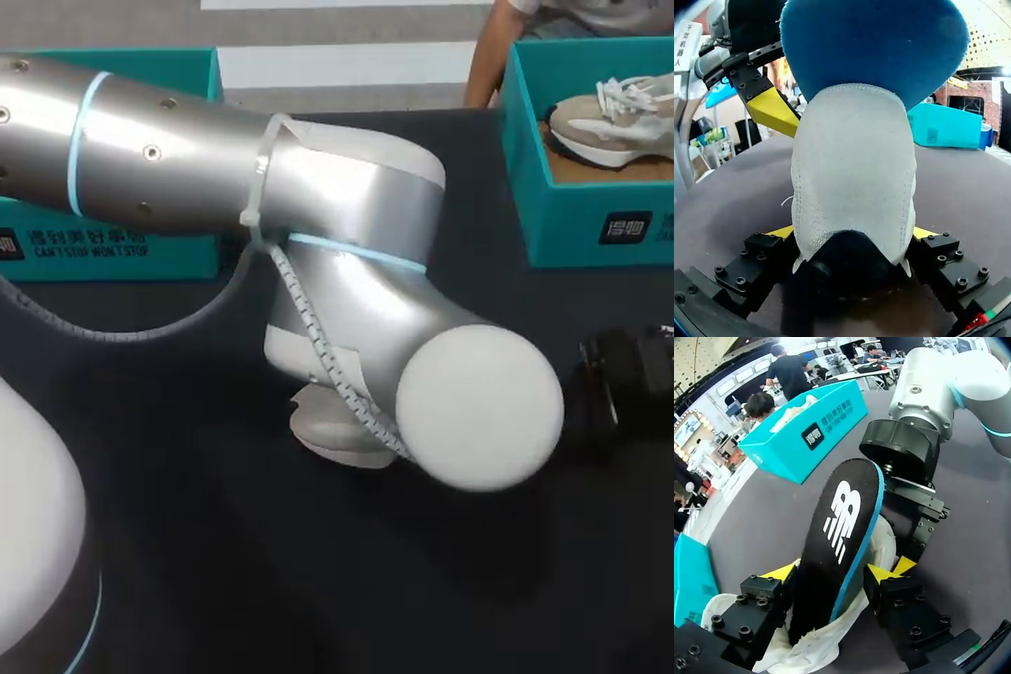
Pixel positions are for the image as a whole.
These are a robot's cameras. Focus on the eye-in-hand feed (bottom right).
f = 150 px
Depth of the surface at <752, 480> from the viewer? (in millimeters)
Around 494 millimetres
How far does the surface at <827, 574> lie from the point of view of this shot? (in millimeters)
Around 94 millimetres
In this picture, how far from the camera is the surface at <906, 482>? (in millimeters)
Around 154 millimetres
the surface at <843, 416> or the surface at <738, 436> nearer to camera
The surface at <843, 416>
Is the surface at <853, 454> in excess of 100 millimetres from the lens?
Yes
